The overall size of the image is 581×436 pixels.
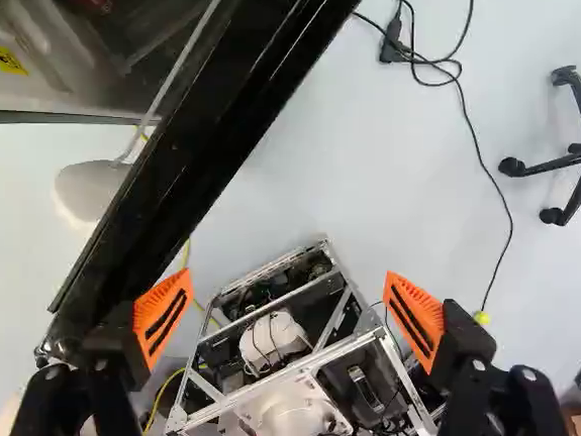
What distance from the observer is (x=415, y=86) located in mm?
876

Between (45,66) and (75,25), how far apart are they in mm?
161

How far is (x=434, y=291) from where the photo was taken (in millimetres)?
1189

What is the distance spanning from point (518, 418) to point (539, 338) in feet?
6.582

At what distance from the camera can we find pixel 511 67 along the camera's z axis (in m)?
0.888

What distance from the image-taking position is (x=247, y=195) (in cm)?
91.8

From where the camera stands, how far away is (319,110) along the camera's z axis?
865mm

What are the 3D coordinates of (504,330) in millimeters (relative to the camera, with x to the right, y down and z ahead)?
(1206, 635, 1339)

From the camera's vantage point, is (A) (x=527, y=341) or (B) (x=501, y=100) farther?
(A) (x=527, y=341)

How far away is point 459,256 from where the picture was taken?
1.141 metres

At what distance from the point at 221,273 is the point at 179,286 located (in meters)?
0.905

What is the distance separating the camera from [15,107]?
0.697 ft

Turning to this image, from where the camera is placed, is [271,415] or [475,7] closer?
[271,415]

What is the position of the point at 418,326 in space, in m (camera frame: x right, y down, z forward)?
(0.071, 0.060, 0.133)

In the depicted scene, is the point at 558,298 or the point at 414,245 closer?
the point at 414,245

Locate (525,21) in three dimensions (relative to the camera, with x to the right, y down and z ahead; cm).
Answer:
(83.5, -69.8, 84.1)

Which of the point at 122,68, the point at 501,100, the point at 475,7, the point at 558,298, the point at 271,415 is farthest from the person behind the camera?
the point at 558,298

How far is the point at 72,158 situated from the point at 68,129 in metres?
0.095

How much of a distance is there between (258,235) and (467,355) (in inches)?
35.39

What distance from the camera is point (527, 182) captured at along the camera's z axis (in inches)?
41.54

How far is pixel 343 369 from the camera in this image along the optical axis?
559 mm

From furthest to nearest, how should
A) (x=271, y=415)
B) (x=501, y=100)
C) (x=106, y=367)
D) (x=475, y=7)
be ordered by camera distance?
1. (x=501, y=100)
2. (x=475, y=7)
3. (x=271, y=415)
4. (x=106, y=367)

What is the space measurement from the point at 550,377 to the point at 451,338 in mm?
2412
